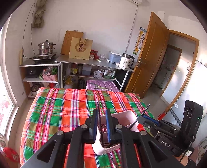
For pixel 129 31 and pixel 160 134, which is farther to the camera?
pixel 129 31

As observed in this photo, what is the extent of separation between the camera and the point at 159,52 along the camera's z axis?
1200mm

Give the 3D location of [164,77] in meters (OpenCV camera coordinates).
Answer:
(3.105, -0.635, 3.061)

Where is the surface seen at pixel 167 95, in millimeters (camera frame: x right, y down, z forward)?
(2311, 189, 2123)

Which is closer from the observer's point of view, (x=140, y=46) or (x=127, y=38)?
(x=140, y=46)

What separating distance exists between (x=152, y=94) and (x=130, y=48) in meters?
1.825

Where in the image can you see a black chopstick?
(99, 118)

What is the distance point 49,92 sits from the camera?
1.376 ft

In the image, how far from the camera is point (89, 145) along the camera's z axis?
254mm

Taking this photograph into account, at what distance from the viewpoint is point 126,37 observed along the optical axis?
127.6 centimetres

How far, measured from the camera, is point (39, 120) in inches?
10.24

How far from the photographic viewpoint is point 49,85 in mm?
1187

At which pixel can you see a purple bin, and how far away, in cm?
(102, 86), 134.9 cm

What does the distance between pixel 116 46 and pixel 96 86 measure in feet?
2.808

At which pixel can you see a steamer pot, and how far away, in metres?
(46, 47), 0.784 metres

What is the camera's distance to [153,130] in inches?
4.99

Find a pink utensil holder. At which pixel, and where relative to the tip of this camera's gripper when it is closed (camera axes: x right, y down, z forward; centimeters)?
(121, 116), offset (7.0, 6.1, 14.1)

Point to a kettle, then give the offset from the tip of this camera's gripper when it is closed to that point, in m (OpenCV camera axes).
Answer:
(126, 61), offset (0.354, -0.474, 0.973)

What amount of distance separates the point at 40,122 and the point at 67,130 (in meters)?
0.135

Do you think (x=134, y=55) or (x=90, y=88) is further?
(x=134, y=55)

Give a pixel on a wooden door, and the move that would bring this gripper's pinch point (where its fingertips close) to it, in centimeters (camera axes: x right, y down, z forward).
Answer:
(149, 58), offset (85.0, -62.4, 105.9)

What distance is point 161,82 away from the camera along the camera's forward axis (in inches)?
124.79

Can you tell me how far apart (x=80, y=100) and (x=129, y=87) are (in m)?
1.238
